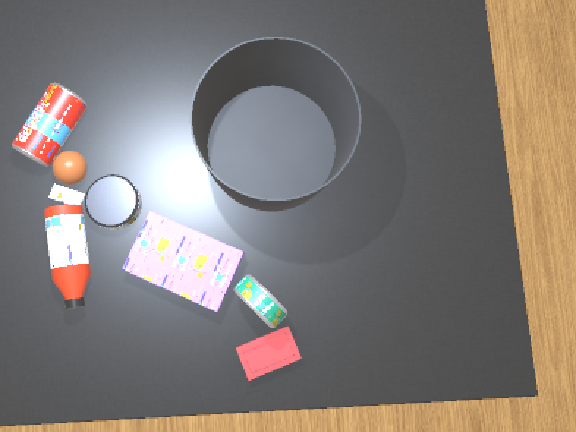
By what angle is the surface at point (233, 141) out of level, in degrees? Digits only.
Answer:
0
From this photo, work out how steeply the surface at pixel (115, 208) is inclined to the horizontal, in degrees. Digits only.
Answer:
0
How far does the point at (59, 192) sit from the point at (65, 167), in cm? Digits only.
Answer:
5.7
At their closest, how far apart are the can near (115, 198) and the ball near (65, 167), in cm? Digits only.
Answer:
1.9
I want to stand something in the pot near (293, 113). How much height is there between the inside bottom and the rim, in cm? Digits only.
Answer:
16.2
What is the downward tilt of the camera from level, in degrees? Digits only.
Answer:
81
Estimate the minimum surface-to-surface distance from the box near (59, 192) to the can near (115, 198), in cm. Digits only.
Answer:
0.9
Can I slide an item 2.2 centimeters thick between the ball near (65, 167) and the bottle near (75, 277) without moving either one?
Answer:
yes
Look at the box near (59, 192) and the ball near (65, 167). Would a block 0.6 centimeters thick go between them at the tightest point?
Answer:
yes
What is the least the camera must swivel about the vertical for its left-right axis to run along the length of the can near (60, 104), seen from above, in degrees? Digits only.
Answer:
62
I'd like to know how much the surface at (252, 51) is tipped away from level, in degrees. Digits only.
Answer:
87
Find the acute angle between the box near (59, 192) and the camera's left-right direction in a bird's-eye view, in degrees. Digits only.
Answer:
18
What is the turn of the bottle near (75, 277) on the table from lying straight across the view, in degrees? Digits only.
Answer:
80
